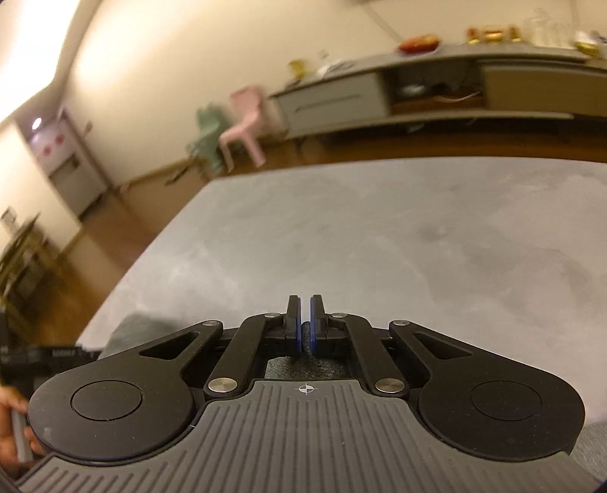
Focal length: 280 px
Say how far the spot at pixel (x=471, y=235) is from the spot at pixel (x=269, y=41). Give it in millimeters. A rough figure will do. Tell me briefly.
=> roughly 1807 millimetres
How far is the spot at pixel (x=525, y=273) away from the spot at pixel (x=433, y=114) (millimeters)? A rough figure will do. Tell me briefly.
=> Looks like 1234 millimetres.
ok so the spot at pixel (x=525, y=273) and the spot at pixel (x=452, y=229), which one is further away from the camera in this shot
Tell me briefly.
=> The more distant is the spot at pixel (x=452, y=229).
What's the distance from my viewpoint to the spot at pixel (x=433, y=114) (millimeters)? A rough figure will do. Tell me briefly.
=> I'd estimate 1207 millimetres.
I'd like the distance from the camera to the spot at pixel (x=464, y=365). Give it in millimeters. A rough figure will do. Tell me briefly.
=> Roughly 60 millimetres from the viewpoint.
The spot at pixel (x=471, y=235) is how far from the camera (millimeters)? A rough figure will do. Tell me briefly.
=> It's roughly 325 millimetres from the lens.
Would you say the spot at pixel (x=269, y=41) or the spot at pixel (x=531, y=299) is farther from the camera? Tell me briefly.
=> It would be the spot at pixel (x=269, y=41).
